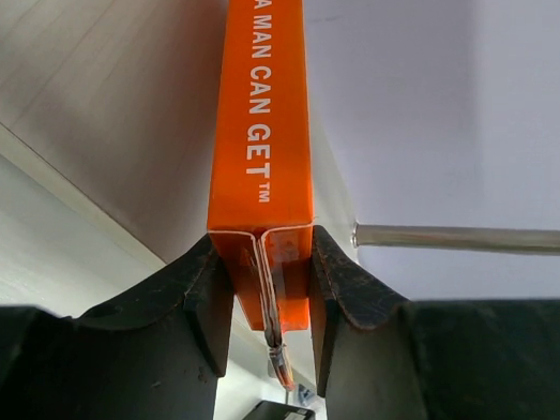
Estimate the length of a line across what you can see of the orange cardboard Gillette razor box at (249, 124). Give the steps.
True size ≈ 2.4 cm
Edge pixels: (217, 123), (307, 127)
Size in the image = √((307 - 217)² + (127 - 123)²) = 90 px
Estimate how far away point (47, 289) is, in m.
0.197
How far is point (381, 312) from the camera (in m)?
0.073
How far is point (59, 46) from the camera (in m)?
0.133
